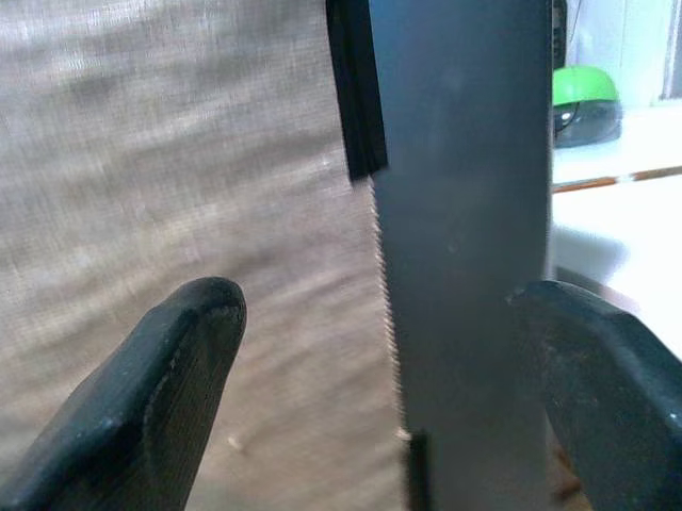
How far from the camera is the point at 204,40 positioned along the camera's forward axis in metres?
0.132

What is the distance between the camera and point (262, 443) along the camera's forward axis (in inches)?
7.05

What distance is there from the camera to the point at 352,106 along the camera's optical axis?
0.504 feet

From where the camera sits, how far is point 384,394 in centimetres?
19.8

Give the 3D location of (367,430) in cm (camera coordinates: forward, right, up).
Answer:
(20.1, 1.0, -8.1)

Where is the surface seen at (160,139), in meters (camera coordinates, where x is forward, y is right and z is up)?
(0.134, -0.057, 0.036)

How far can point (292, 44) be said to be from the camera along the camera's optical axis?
0.463ft

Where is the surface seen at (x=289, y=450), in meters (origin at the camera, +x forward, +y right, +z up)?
(0.186, -0.024, -0.084)

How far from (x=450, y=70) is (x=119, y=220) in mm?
132

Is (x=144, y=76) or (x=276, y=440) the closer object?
(x=144, y=76)

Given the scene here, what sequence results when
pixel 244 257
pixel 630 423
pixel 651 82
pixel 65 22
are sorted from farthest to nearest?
1. pixel 651 82
2. pixel 244 257
3. pixel 65 22
4. pixel 630 423

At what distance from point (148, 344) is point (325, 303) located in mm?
110

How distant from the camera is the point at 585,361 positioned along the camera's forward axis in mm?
72

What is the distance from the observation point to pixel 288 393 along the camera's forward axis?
178mm

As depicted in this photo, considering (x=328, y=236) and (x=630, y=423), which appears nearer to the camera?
(x=630, y=423)

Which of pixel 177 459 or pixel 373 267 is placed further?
pixel 373 267

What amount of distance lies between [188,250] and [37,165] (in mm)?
48

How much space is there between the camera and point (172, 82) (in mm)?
131

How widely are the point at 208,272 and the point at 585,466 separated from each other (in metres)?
0.121

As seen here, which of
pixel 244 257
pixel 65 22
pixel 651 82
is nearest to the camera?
pixel 65 22

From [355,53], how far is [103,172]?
0.295ft

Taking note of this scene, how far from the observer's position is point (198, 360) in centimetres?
7.2
